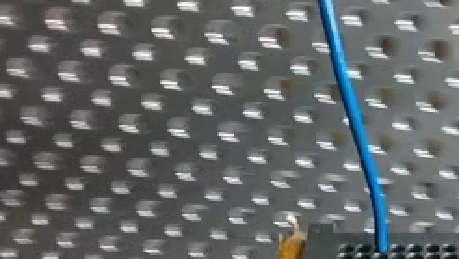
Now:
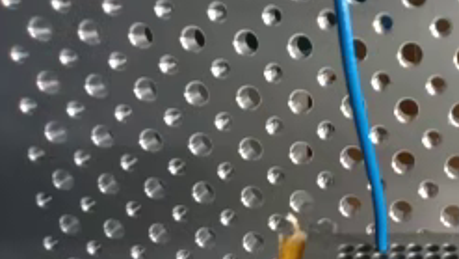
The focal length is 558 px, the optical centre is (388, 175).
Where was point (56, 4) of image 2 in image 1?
out of view
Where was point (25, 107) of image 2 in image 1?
out of view
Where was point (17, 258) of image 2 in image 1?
out of view
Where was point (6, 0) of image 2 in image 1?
out of view
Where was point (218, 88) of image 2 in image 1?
out of view
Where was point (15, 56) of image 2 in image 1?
out of view
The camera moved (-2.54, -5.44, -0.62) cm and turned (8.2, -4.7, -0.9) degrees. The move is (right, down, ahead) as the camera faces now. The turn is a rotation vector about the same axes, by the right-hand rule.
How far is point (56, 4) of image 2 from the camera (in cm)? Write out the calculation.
In image 1: out of view, so can't triangulate
Depth by eye ≈ 20.9 cm
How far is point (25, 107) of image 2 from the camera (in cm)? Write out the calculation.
In image 1: out of view, so can't triangulate
Depth by eye ≈ 22.4 cm
